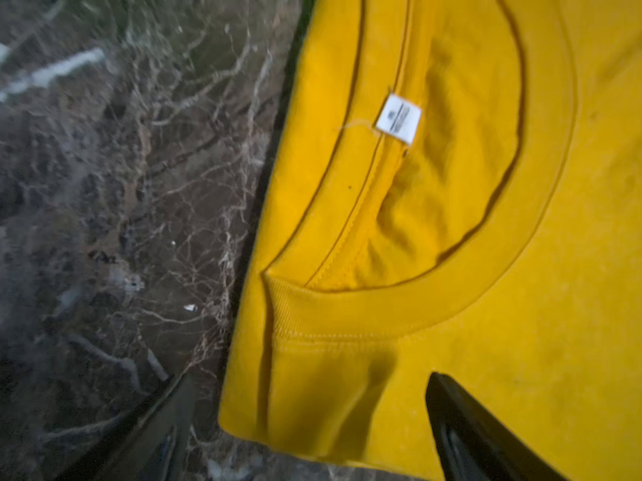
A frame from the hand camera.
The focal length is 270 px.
1. Please tell me the depth of point (475, 104) as seen from the camera. Use inches. No need to be exact.
5 inches
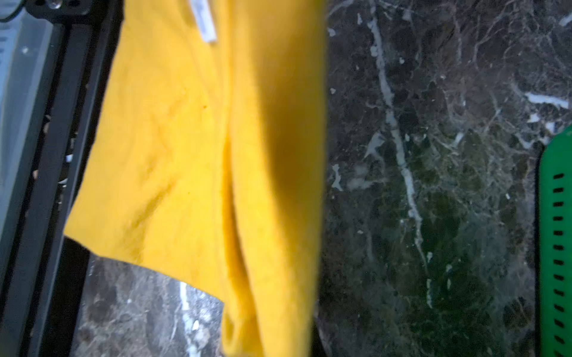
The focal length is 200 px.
2. Please tell me the depth of point (129, 219) as seen from the camera. Use inches. No need to be exact.
6 inches
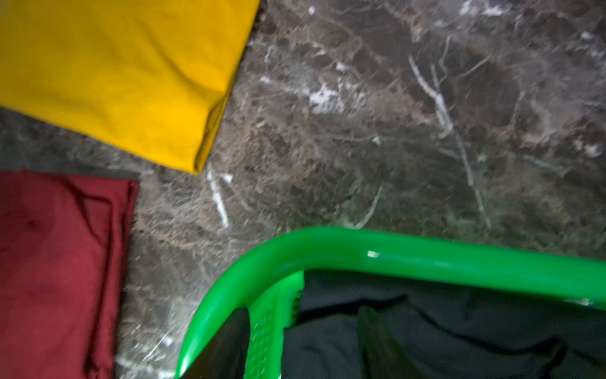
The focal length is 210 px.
3. Please tell me the depth of point (91, 337) as seen from the camera. Use inches. No need to be exact.
7 inches
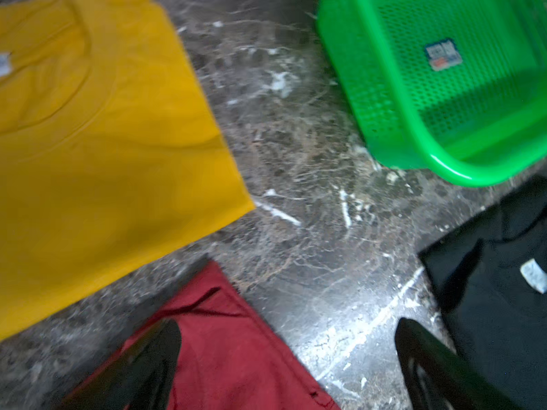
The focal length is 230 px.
4. Please tell me the depth of point (123, 367) as seen from the camera. Use inches. No need to be exact.
3 inches
